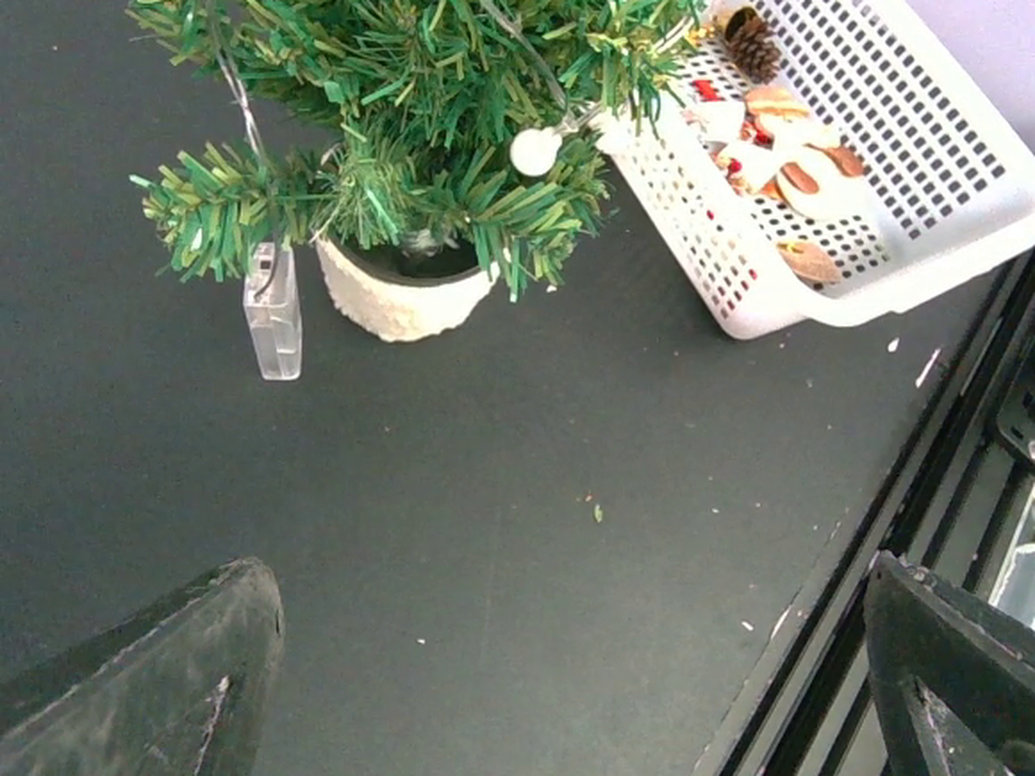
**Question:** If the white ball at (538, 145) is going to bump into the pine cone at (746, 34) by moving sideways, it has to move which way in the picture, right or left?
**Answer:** right

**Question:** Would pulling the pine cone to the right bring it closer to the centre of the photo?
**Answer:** no

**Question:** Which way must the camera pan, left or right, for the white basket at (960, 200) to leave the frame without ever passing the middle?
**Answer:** left

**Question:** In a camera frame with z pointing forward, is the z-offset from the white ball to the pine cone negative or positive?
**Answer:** positive

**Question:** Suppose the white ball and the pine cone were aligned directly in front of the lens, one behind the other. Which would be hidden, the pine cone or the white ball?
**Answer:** the pine cone

